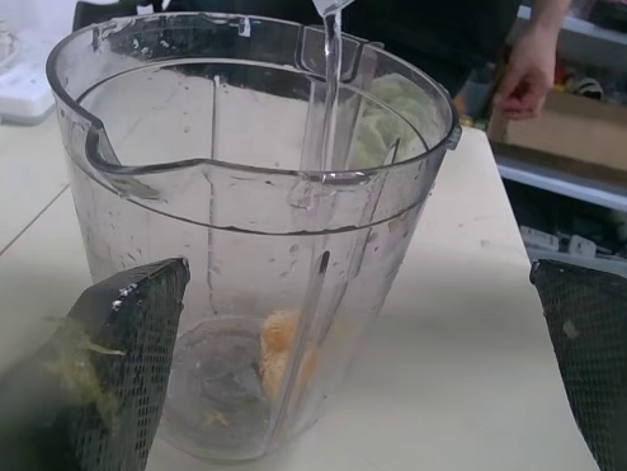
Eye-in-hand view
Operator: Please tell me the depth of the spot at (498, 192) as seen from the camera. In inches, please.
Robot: 20.7 inches
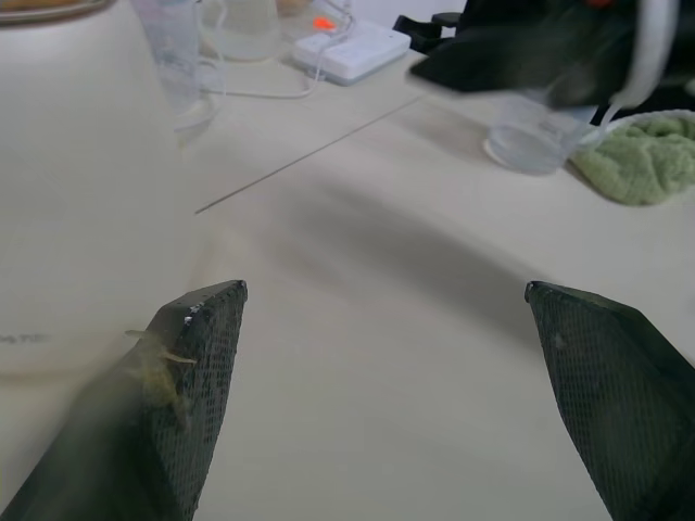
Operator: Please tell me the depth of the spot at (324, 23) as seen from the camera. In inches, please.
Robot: 24.1 inches
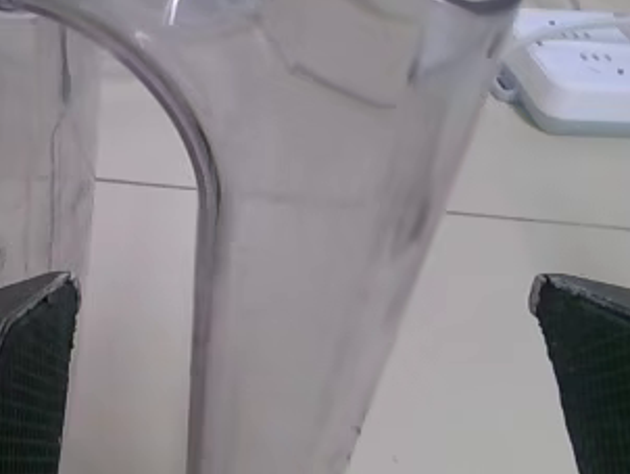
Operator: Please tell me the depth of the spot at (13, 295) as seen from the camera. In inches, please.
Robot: 3.3 inches
